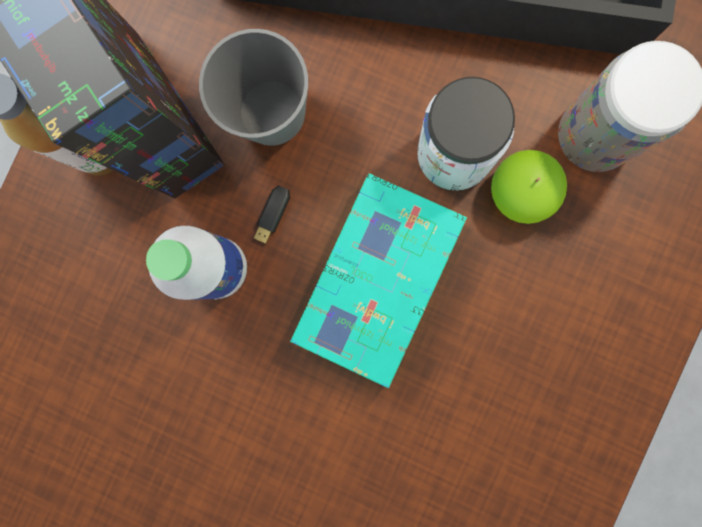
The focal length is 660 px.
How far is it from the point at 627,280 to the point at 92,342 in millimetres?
498

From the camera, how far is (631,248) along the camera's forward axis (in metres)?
0.595

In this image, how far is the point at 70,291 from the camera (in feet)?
2.042

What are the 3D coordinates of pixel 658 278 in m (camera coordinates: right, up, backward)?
(0.278, -0.014, -0.592)

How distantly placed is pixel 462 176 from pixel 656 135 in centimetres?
14.5

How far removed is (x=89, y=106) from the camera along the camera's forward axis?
0.393 m

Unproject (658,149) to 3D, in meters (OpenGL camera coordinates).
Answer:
(0.280, 0.104, -0.598)

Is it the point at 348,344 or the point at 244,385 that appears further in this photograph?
the point at 244,385

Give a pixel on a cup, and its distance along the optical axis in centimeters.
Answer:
[255, 86], 61.8 centimeters

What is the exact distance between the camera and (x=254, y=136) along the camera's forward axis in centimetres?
53.1

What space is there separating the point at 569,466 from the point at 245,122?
0.432 metres

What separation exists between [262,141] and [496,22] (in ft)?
0.762

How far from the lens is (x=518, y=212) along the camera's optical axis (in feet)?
1.832

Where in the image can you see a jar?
(465, 133)

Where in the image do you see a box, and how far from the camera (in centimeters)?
[103, 92], 39.3 centimeters

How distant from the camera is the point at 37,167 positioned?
2.067 ft

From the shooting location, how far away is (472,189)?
0.606m

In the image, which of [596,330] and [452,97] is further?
[596,330]

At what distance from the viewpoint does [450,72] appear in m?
0.612

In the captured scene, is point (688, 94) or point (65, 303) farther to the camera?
point (65, 303)
